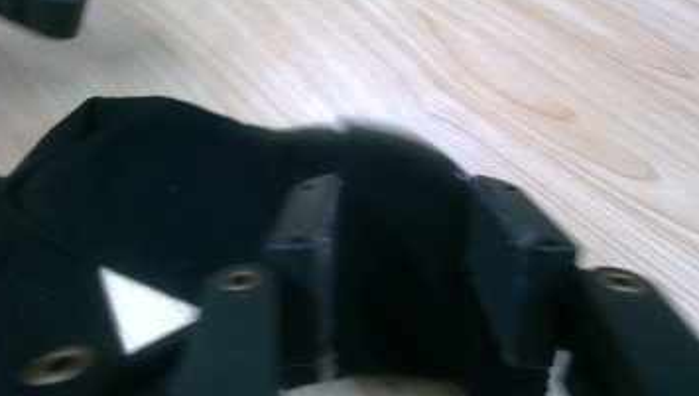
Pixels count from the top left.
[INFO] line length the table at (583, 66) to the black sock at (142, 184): 8.4 in
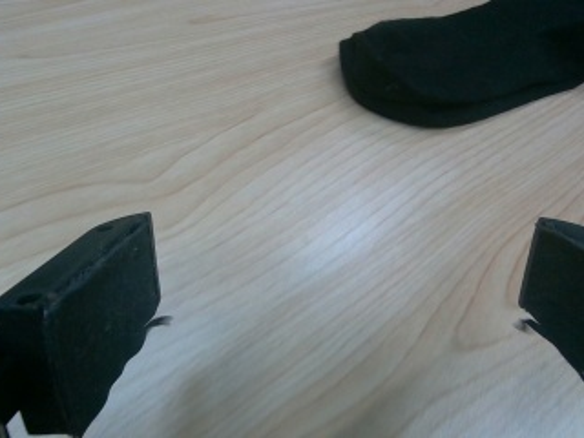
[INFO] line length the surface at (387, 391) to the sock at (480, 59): 7.6 in
